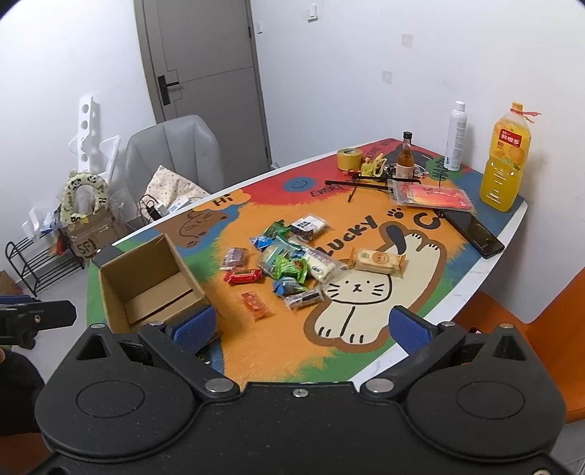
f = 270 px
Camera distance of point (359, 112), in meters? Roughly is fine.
approx. 1.22m

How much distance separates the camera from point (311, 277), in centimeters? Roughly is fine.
approx. 50cm

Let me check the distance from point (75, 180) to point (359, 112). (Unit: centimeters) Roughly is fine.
approx. 174cm

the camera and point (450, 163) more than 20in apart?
yes

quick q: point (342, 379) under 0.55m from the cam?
yes

